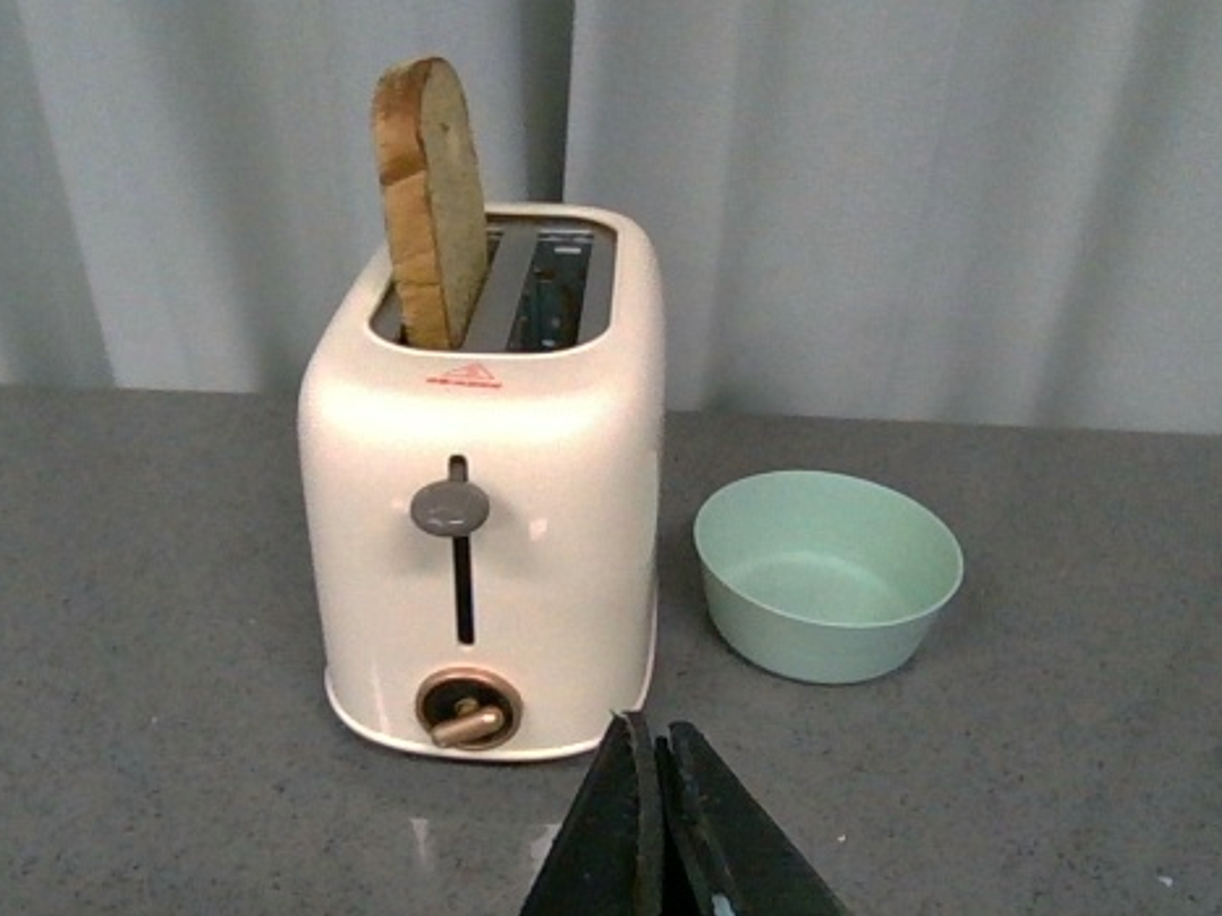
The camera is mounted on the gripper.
Quick question, how long is the toaster (millimeters)? Probably 176 millimeters.
Is the toaster's width under 200 millimeters? yep
Tell me the distance from the viewpoint to the toaster. Measure in millimeters. Roughly 327 millimeters from the viewpoint.
